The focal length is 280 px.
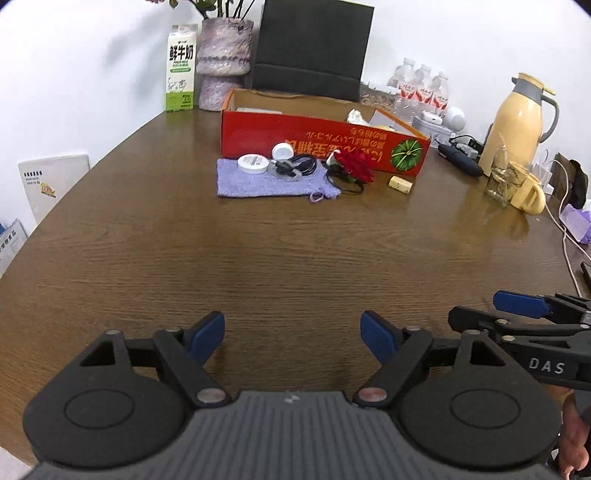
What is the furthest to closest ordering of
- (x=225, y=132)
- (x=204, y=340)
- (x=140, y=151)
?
(x=140, y=151)
(x=225, y=132)
(x=204, y=340)

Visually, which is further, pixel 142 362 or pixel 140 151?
pixel 140 151

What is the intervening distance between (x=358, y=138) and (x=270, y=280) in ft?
0.862

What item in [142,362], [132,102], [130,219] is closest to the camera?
[142,362]

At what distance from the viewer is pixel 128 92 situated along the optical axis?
59.6 cm

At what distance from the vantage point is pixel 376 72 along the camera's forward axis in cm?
62.3

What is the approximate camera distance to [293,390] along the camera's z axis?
141mm

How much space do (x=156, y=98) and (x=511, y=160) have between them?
93.1 centimetres

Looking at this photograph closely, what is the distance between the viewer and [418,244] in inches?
10.56

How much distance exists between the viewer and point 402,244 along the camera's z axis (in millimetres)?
263

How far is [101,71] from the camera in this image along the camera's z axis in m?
0.533

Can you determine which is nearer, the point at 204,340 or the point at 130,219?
the point at 204,340

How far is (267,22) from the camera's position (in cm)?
45.5

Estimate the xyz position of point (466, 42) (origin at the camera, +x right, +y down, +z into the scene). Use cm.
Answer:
(52.0, -61.3, 52.9)

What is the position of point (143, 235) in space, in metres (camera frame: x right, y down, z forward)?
(-0.134, -0.010, 0.220)

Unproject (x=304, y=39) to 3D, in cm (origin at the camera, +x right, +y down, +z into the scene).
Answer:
(2.4, -45.9, 48.5)

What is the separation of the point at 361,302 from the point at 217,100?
575 mm

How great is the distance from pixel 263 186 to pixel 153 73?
1.984 feet

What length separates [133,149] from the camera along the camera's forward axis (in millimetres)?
366

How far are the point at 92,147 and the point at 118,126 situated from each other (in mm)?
132

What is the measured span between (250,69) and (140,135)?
1.010 feet

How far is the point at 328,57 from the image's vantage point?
51.3 cm
